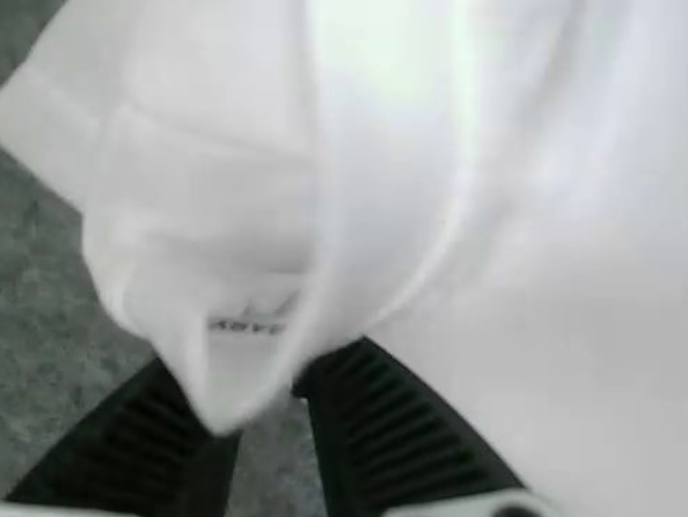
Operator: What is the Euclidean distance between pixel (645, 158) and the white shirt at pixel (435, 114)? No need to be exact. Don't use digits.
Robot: Four centimetres
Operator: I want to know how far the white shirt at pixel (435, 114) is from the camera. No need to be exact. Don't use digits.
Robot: Eleven centimetres
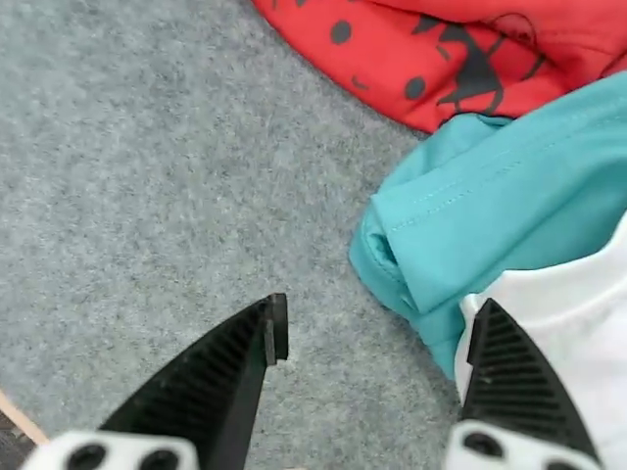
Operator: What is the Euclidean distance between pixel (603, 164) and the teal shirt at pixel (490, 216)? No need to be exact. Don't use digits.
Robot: Four centimetres
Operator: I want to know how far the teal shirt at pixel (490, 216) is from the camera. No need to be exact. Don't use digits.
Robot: Seventeen centimetres
